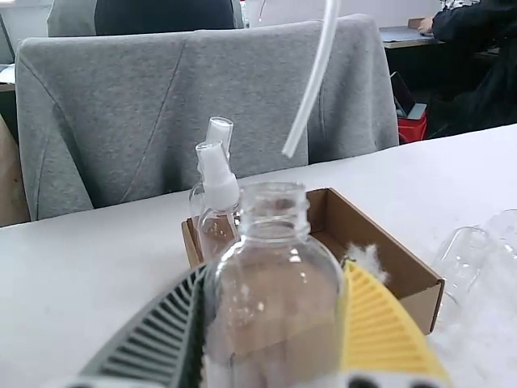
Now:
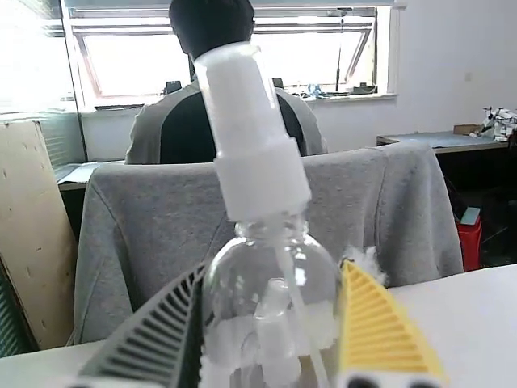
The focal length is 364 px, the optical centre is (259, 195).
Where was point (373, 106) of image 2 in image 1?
out of view
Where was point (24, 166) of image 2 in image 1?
out of view
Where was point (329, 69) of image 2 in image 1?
out of view
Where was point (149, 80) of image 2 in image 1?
out of view
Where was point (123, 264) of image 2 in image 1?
[68, 143]
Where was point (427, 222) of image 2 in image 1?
[367, 98]
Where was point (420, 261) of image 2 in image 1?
[358, 135]
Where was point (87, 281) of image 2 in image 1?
[34, 161]
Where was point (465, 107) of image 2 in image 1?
[422, 1]
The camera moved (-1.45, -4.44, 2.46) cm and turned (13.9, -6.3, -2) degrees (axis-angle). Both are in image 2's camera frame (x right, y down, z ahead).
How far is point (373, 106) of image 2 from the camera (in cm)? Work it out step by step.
In image 1: out of view, so can't triangulate
Depth by eye ≈ 249.9 cm
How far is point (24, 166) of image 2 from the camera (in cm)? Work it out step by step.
In image 1: out of view, so can't triangulate
Depth by eye ≈ 112.9 cm
